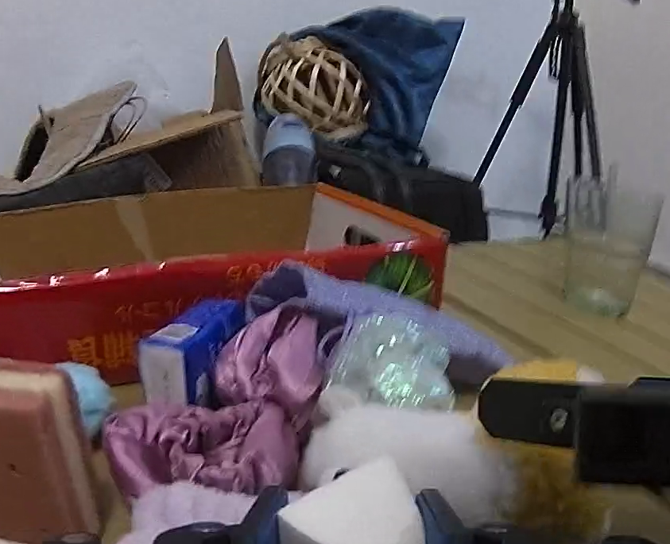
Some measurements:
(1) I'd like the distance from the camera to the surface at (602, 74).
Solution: About 194.9cm
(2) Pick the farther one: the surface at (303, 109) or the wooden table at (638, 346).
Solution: The surface at (303, 109)
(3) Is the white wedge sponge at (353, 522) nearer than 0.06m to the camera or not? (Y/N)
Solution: N
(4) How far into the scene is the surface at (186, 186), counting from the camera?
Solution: About 70.7cm
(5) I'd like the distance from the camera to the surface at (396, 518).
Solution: About 12.9cm
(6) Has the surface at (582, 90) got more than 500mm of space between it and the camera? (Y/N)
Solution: Y
